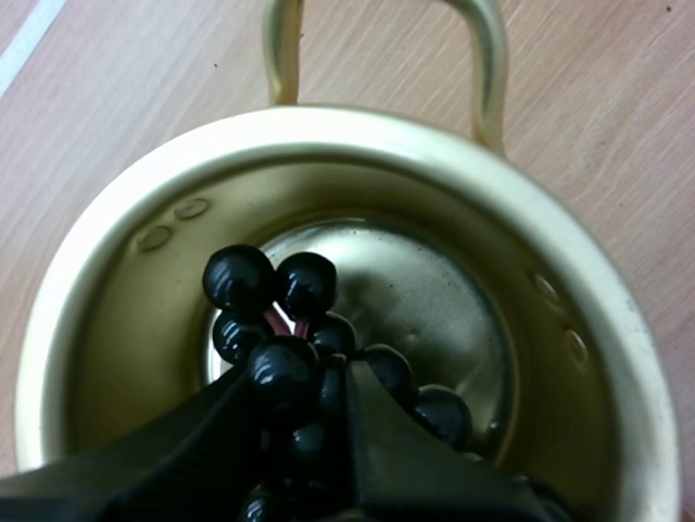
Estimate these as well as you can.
The spot at (x=597, y=25) appears at a camera distance of 14.8 centimeters.
Seen from the camera, the spot at (x=225, y=210) lies at a depth of 12.9 centimeters.
The photo places the grapes near (x=239, y=277) at a depth of 11.6 centimeters.
The estimated distance from the spot at (x=225, y=210) to the grapes near (x=239, y=277) is 2.5 centimeters.
From where the picture was taken, the spot at (x=39, y=455) is about 11.5 centimeters away.
The photo places the spot at (x=504, y=322) at a depth of 14.9 centimeters.
In the depth comparison of the spot at (x=633, y=389) and the spot at (x=637, y=33), the closer one is the spot at (x=633, y=389).
The distance from the camera to the spot at (x=310, y=36) is 16.9 centimeters.
